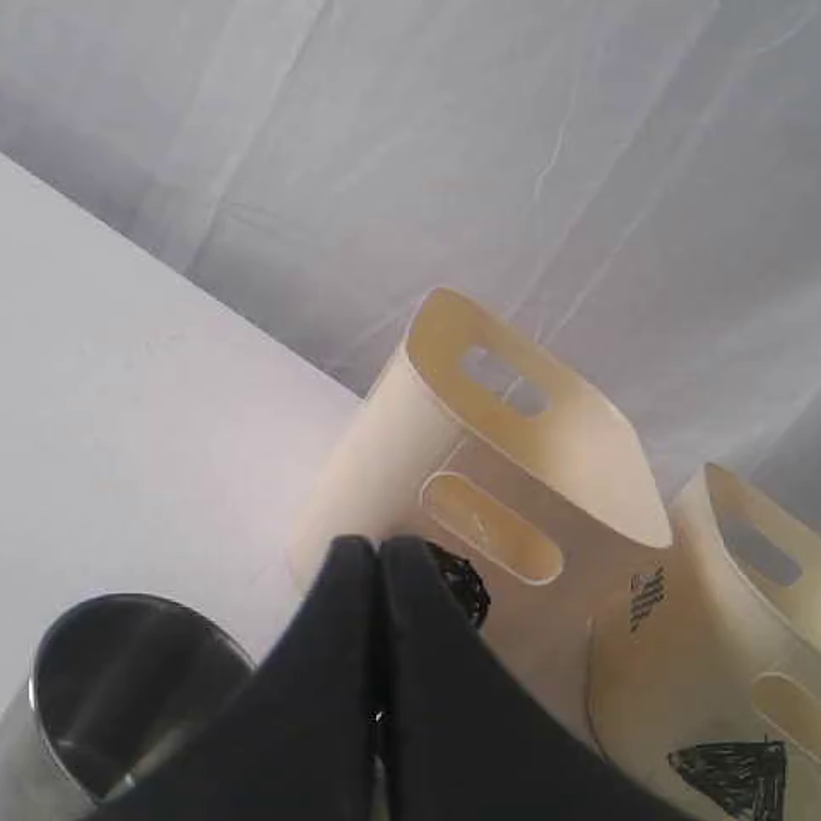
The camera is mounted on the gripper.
lens-to-circle bin located at (753, 691) distance ... 0.46 m
Hand cam up/down from the tool axis for the circle bin located at (753, 691) ... down
L/R offset from the fingertips to the circle bin located at (753, 691) ... 0.21 m to the right
